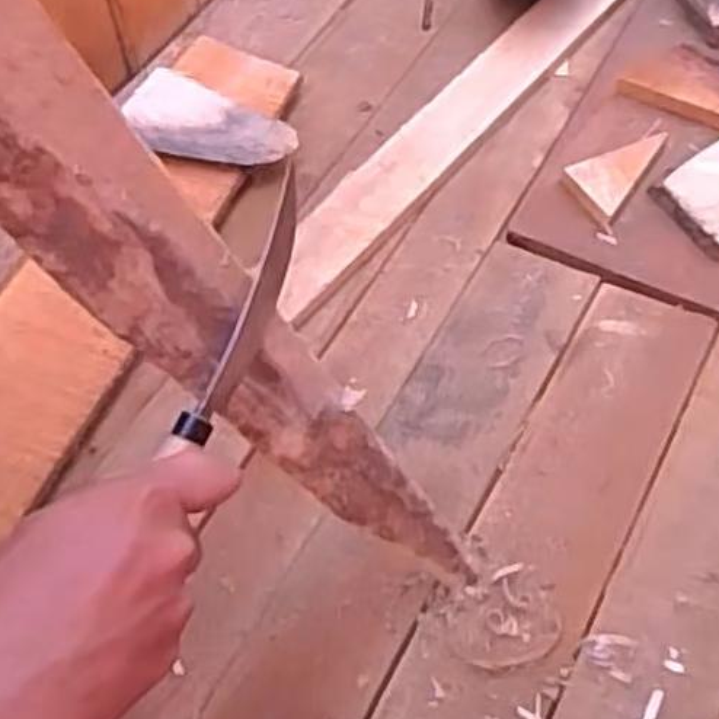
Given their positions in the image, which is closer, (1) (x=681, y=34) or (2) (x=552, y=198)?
(2) (x=552, y=198)

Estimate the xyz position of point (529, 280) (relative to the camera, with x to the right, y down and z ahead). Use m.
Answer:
(0.128, -0.060, 0.770)

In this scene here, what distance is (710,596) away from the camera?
2.070 feet

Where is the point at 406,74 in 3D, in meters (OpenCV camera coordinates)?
(0.042, -0.251, 0.893)

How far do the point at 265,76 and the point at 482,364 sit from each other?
33.1 centimetres

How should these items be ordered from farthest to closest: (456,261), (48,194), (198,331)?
(456,261)
(198,331)
(48,194)

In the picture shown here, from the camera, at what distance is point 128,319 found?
0.419 m

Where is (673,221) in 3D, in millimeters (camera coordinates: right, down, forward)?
(241, -106, 781)

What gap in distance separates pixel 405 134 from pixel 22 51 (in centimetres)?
52.1

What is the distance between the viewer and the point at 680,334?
0.736m

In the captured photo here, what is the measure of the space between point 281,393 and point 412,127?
0.419m

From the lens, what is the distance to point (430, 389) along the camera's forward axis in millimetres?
724

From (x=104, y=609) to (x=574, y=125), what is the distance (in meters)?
0.622

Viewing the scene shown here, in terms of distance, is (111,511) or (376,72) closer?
(111,511)

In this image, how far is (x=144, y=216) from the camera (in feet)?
1.303

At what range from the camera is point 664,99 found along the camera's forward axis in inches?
33.16

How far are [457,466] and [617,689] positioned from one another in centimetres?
16.9

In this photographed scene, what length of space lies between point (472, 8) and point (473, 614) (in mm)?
567

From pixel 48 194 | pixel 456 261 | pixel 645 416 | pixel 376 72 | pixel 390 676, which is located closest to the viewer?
pixel 48 194

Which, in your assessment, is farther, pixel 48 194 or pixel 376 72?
pixel 376 72

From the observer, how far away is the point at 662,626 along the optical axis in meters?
0.623

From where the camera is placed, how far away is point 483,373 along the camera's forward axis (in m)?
0.729

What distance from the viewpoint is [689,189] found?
779 millimetres
